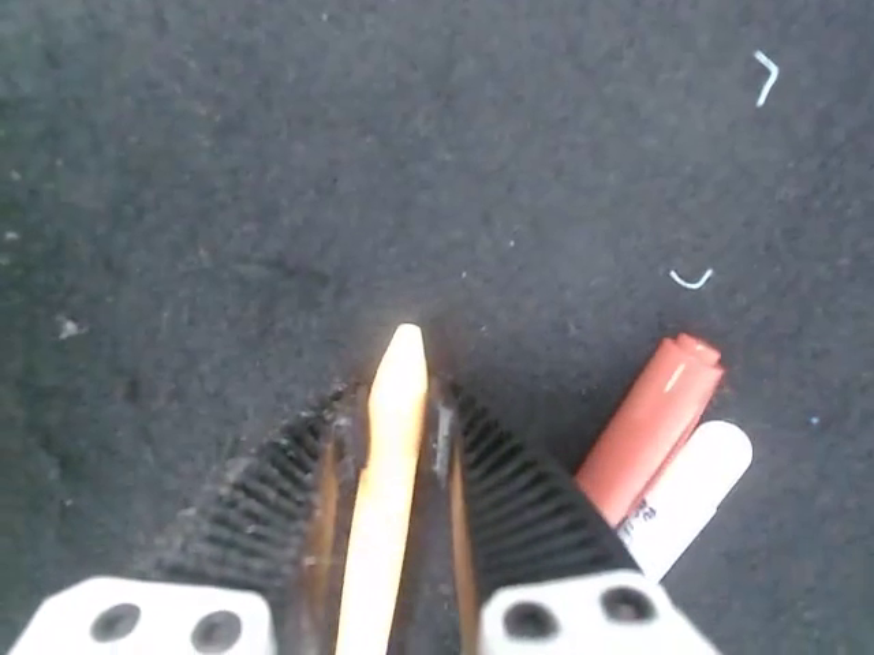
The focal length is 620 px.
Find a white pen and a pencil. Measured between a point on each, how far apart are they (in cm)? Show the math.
White pen: pixel (699, 489), depth ≈ 11.9 cm
Pencil: pixel (380, 519), depth ≈ 12.2 cm
Gap across the image ≈ 6.2 cm
Depth gap = 12.2 - 11.9 = 0.3 cm
Straight-line distance = √(gap across the image² + depth gap²) = √(6.2² + 0.3²) = 6.2 cm
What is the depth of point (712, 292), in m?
0.112
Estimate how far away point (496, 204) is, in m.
0.106
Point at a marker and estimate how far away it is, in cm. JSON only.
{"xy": [645, 427], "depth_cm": 11.5}
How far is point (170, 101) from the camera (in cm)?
9.9
